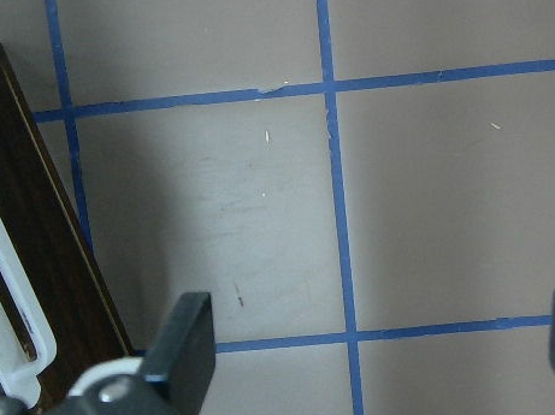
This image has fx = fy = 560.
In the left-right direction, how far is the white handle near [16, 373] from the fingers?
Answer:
9 inches left, approximately.
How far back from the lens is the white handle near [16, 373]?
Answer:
The white handle near [16, 373] sits about 14 inches away.
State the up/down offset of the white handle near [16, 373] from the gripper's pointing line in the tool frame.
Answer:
About 5 inches down.
